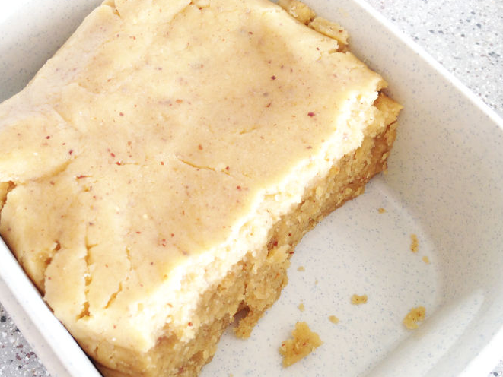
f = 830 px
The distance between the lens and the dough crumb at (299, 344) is 25 centimetres.
